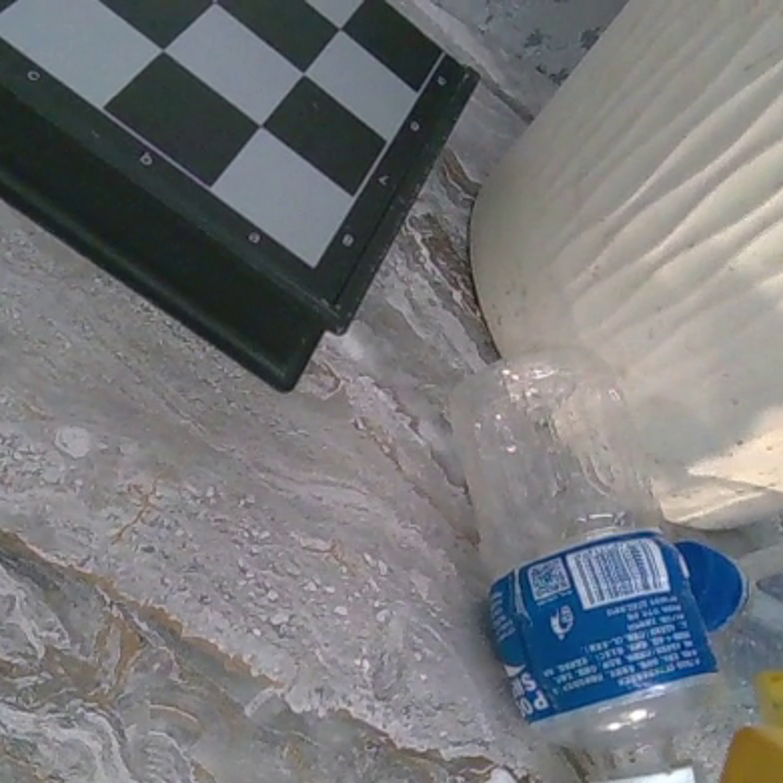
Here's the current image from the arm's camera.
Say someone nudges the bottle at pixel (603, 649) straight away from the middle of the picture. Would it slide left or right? Right.
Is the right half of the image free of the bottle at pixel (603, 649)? No.
